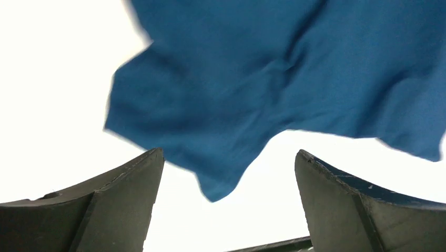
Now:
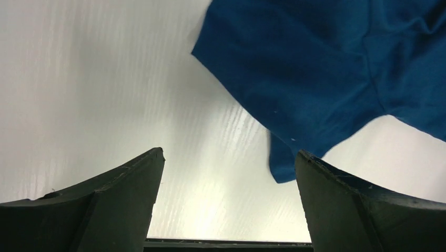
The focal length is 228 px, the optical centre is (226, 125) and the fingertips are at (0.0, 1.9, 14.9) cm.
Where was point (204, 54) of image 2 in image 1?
[115, 125]
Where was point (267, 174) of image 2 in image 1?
[203, 197]
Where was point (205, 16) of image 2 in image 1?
[110, 98]
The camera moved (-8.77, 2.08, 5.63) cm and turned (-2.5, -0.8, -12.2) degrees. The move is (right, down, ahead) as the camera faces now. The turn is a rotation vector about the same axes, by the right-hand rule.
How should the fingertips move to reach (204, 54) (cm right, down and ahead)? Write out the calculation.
In image 1: (115, 125)
Lens distortion: small
Without the rotation = (115, 125) rotated by (2.5, 0.8, 12.2) degrees = (122, 92)
Parallax in x = 122 - 204 = -82 px
Pixels from centre = 122 - 226 = -104 px
Depth = (focal length * move right - pixels from centre * move ahead) / parallax = (228 * (-8.77) - (-104) * 5.63) / (-82) = (-1999.56 - (-585.52)) / (-82) = -1414.04 / (-82) = 17.2 cm
Right of the camera = (x - centre x) * depth / focal length = (204 - 226) * 17.2 / 228 = -1.7 cm
Down from the camera = (y - centre y) * depth / focal length = (54 - 125) * 17.2 / 228 = -5.4 cm
Offset = (right, down, depth) - fingertips = (-1.7, -5.4, 17.2) - (0.0, 1.9, 14.9) = (-1.7, -7.3, 2.3) cm
Between the fingers? no
